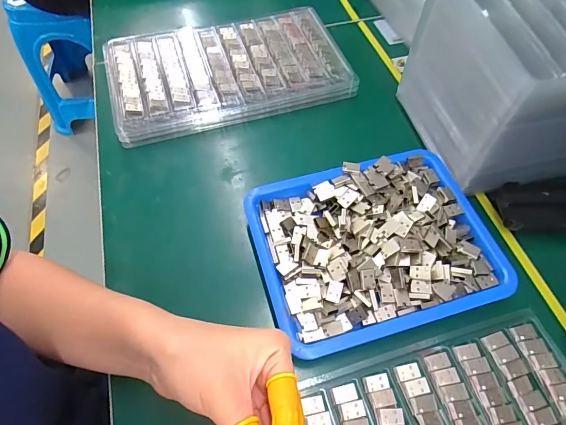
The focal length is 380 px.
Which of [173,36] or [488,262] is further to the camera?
[173,36]

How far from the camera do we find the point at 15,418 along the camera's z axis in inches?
8.48

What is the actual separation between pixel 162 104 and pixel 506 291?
1.354 ft

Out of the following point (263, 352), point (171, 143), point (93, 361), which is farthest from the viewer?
point (171, 143)

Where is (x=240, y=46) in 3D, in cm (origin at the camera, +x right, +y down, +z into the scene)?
(-5.6, -22.3, 51.2)

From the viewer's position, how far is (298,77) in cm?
48.2

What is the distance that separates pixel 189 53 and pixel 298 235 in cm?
29.6

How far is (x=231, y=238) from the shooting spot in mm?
389

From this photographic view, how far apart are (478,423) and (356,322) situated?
4.57 inches

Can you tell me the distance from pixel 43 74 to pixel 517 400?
1535 mm

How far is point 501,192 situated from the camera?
399mm

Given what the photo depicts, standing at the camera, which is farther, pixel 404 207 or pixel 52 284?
pixel 404 207

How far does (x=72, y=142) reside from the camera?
1466 millimetres

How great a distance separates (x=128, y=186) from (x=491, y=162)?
373 mm

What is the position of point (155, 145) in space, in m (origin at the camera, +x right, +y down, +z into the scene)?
(-0.152, -0.079, 0.454)

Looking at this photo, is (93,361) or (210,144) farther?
(210,144)

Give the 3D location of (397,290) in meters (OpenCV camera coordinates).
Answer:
(0.102, 0.069, 0.339)

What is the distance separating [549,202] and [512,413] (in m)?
0.222

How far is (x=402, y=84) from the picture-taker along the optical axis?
46.7 centimetres

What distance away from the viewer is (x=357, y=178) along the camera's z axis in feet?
1.295

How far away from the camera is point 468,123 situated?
36.7 centimetres

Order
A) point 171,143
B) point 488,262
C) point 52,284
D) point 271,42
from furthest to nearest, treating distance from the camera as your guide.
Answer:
1. point 271,42
2. point 171,143
3. point 488,262
4. point 52,284

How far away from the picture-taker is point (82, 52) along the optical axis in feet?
5.434
